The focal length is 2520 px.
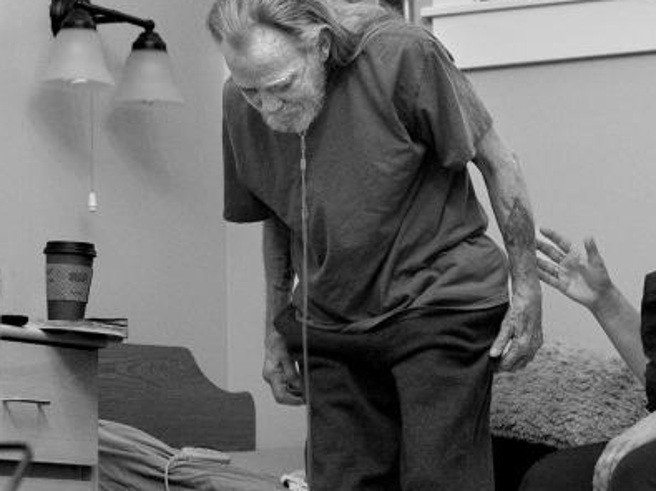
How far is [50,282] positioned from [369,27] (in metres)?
0.97

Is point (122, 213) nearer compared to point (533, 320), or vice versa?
point (533, 320)

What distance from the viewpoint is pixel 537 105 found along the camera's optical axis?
5725mm

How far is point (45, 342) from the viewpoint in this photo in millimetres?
4187

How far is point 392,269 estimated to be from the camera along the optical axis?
4.03m

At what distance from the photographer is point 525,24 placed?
5.71m

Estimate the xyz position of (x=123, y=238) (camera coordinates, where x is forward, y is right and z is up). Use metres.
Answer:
(5.67, -0.46, 0.02)

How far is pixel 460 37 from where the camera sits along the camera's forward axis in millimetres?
5771

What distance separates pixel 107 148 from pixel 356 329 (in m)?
1.70

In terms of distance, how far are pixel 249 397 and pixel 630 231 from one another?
93 centimetres

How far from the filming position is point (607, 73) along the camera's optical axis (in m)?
5.67

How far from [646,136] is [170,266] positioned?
1.13m

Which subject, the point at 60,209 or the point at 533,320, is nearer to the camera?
the point at 533,320

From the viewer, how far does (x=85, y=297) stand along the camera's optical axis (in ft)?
15.6

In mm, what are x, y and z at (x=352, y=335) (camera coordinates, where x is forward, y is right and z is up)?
(4042, 40, -145)

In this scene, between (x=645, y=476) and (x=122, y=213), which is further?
(x=122, y=213)

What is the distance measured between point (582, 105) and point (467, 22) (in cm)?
33

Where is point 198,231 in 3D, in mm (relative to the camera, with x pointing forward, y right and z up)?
(5949, -305, 33)

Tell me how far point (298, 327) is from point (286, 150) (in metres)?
0.29

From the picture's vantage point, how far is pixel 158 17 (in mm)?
5853

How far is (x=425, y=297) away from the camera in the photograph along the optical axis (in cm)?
397
